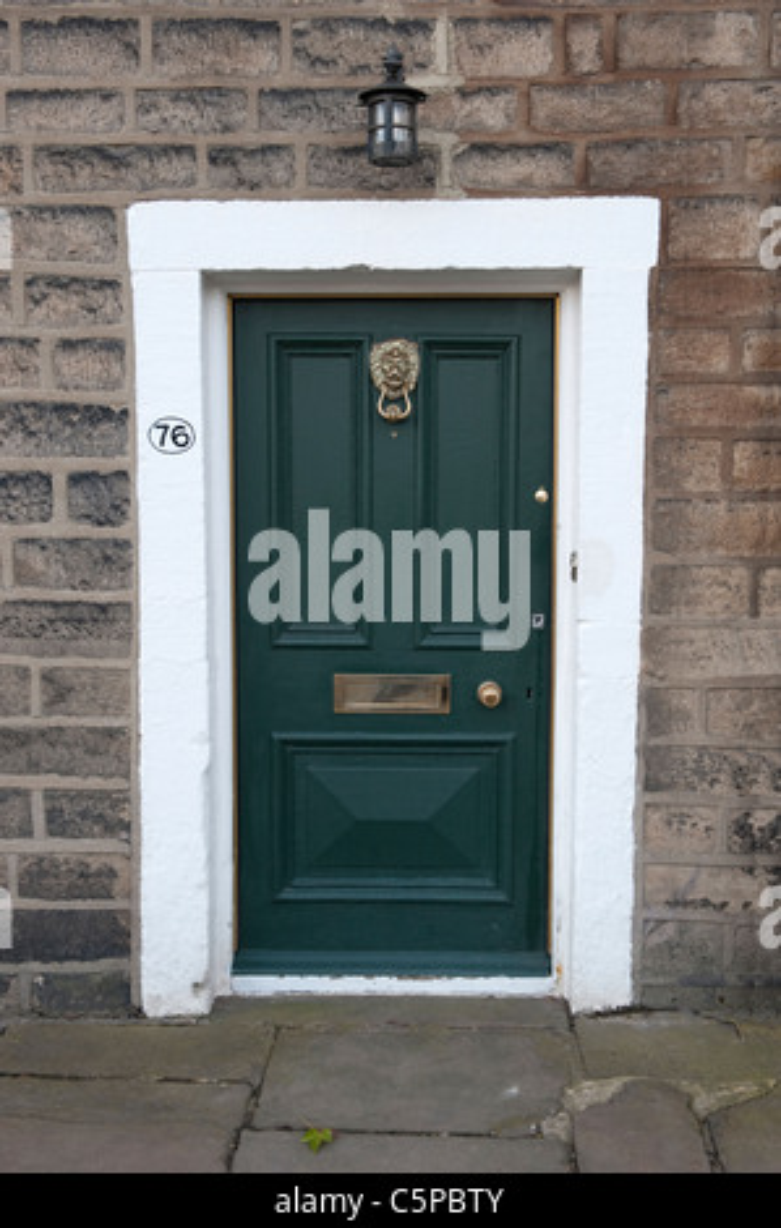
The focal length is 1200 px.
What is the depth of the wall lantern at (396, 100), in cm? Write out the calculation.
Opposite edges: (391, 49), (410, 165)
Physical size ~ 32.7 cm
Size in the image = sqrt((410 - 391)**2 + (165 - 49)**2) = 118 px
Distance = focal length * physical size / size in the image = 1200 * 32.7 / 118 = 332.5 cm
